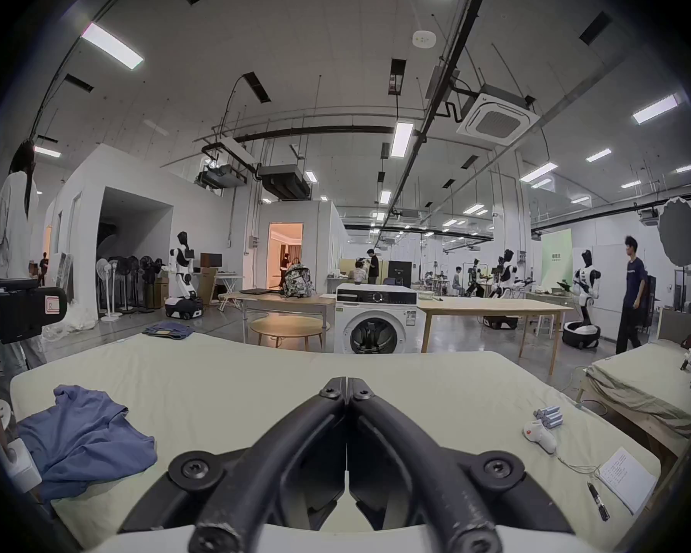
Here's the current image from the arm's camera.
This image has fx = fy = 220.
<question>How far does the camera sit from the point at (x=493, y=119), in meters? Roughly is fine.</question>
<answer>about 2.14 meters</answer>
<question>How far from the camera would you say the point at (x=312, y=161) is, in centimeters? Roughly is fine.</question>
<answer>about 767 centimeters</answer>
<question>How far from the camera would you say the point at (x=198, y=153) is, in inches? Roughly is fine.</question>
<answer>about 210 inches</answer>
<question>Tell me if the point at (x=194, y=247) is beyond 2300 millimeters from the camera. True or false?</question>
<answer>true</answer>
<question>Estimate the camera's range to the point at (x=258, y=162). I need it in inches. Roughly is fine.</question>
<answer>about 217 inches</answer>
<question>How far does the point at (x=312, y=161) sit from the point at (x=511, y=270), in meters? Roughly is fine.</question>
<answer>about 7.49 meters</answer>
